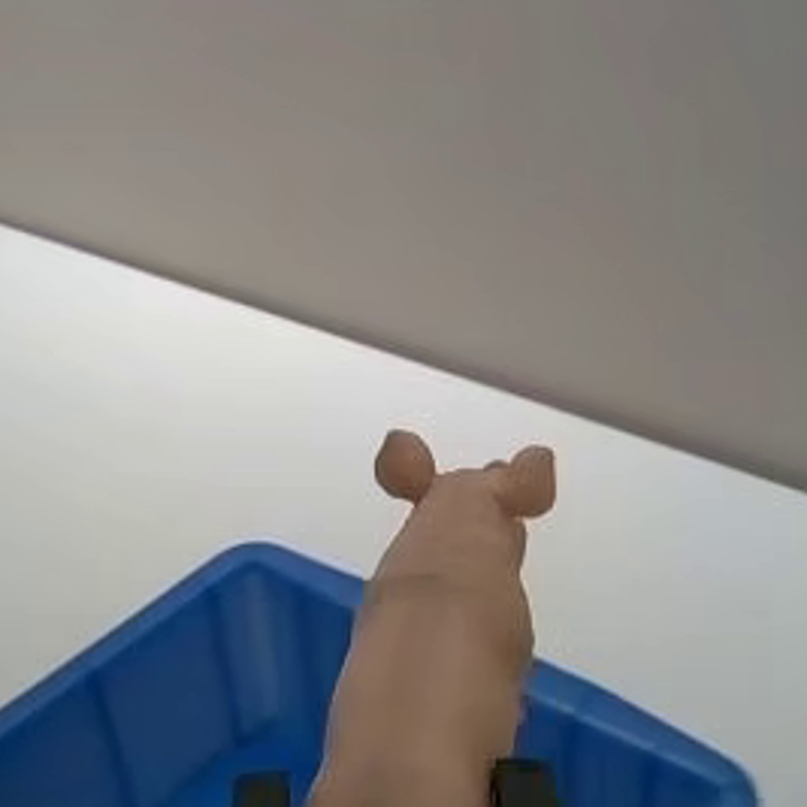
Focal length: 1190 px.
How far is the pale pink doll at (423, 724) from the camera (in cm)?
17.2
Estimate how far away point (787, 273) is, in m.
0.472
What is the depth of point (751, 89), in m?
0.446
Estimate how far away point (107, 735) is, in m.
0.349
